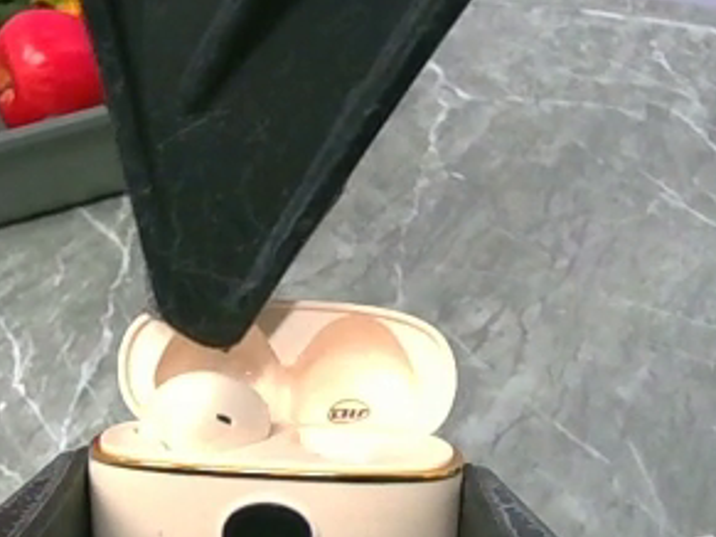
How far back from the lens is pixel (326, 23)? 0.13 m
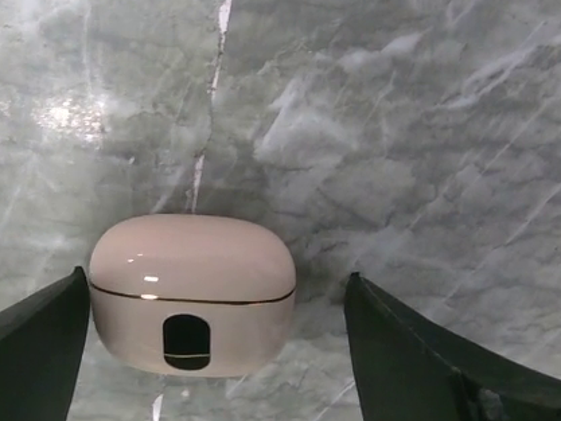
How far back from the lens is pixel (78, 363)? 0.13 m
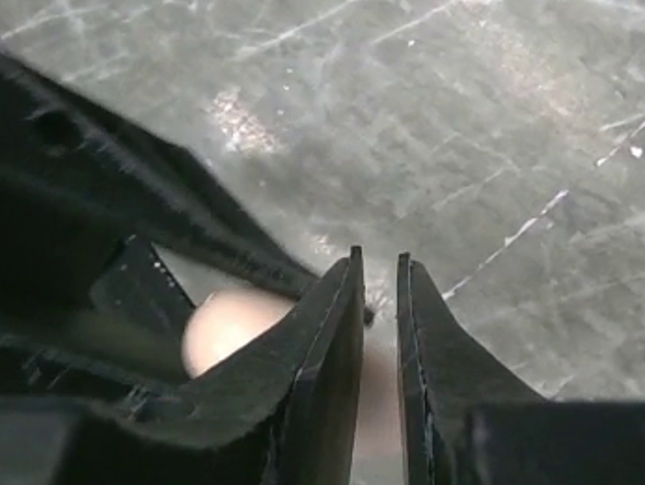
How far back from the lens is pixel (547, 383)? 0.39 m
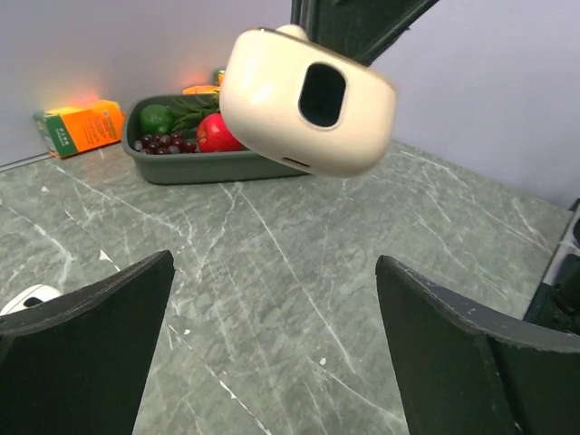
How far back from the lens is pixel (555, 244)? 0.52 m
